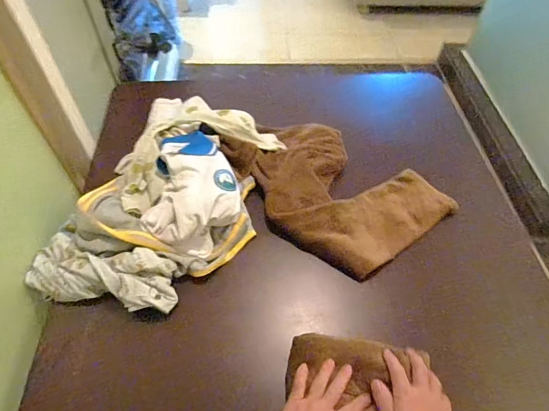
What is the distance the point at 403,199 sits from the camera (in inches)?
32.75

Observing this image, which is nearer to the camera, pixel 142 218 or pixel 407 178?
pixel 142 218

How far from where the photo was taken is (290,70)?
1.847 metres

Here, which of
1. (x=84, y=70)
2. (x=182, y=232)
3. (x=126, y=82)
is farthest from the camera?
(x=126, y=82)

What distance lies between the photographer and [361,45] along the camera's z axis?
7.071ft

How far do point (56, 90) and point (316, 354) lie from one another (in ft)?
2.355

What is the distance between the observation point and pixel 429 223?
0.811 m

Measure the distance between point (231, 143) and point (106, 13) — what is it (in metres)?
0.489

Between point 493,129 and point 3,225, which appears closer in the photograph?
point 3,225

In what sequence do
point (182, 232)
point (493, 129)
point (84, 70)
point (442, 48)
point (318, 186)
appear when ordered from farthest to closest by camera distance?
point (442, 48), point (493, 129), point (84, 70), point (318, 186), point (182, 232)

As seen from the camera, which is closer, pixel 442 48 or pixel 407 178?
pixel 407 178

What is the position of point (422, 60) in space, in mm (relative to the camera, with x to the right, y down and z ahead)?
(774, -760, 1980)

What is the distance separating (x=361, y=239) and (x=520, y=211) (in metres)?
0.995

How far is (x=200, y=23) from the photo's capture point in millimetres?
2110

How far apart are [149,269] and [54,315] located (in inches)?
7.84

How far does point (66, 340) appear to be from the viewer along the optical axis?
27.07 inches

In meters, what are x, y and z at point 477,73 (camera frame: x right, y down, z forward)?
(0.931, -0.604, 1.736)

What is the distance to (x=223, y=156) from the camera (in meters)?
0.805

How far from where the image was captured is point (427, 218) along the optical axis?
32.15 inches

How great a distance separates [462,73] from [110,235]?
1.797 meters

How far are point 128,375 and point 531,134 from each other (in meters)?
1.431

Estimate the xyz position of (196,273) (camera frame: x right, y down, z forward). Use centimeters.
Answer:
(-15.0, 13.1, 73.4)

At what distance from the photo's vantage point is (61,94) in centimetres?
78.9
